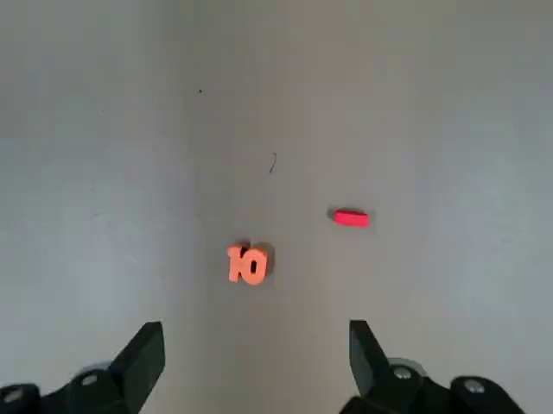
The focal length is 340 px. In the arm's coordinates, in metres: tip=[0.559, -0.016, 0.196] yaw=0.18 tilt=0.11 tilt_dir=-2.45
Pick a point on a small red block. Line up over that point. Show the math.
Small red block: pixel (354, 219)
Spot straight below the gripper: (288, 229)
Gap right in the picture: about 0.065 m
Gap up in the picture: about 0.015 m
Picture right, in the arm's axes = (cos(yaw), sin(yaw)) = (cos(0.18), sin(0.18)) = (0.984, 0.179)
Picture up, in the arm's axes = (-sin(yaw), cos(yaw)) = (-0.179, 0.984)
Move = gap right * picture right + gap up * picture up = 0.065 * (0.984, 0.179) + 0.015 * (-0.179, 0.984) = (0.061, 0.026) m
Target = tip + move = (0.559, -0.016) + (0.061, 0.026) = (0.620, 0.010) m
Length of the move = sqrt(0.061^2 + 0.026^2) = 0.066 m
Lined up before the move (within 0.02 m)? 0.066 >= 0.02, so no
